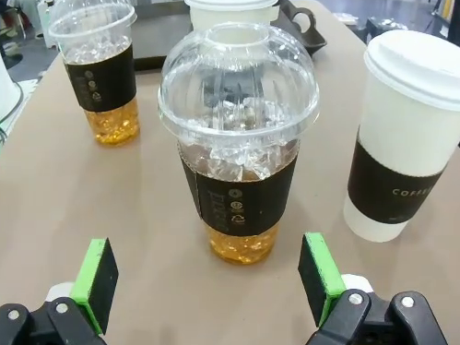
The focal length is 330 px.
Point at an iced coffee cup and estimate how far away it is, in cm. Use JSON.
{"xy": [239, 89], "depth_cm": 15.5}
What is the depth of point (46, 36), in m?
2.71
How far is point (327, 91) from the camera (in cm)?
45.8
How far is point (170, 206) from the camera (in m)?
0.30
